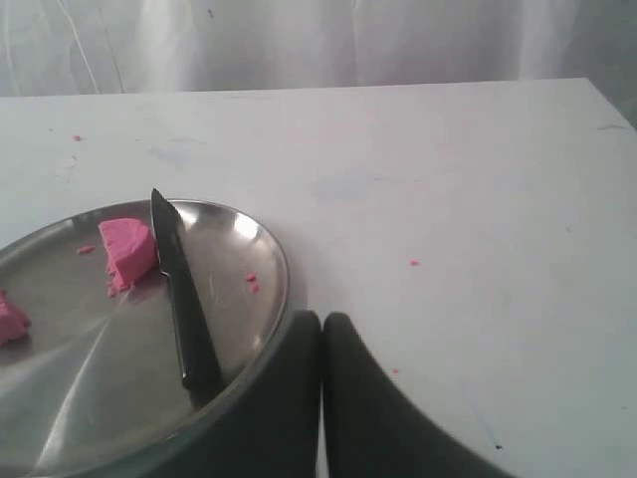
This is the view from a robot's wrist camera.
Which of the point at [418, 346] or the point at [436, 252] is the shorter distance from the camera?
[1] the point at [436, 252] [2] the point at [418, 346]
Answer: 2
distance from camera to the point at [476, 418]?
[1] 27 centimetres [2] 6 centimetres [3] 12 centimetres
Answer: 1
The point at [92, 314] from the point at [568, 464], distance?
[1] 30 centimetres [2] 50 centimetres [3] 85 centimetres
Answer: 1
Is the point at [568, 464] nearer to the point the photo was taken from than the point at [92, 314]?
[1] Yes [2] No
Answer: 1
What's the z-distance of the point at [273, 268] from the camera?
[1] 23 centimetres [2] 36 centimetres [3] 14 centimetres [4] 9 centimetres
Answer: 2
